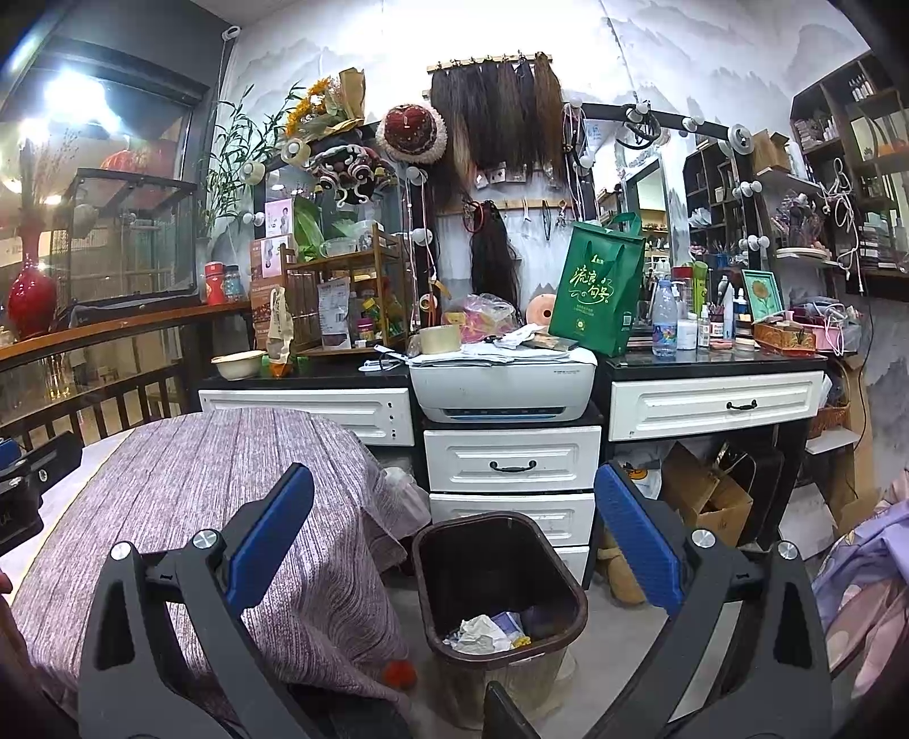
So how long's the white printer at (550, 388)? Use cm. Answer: It comes to about 39.4 centimeters.
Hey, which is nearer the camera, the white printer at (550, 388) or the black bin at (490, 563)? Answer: The black bin, I think.
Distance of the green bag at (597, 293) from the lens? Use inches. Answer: Depth: 30.7 inches.
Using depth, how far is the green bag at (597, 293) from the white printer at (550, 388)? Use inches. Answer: Straight line: 10.6 inches.
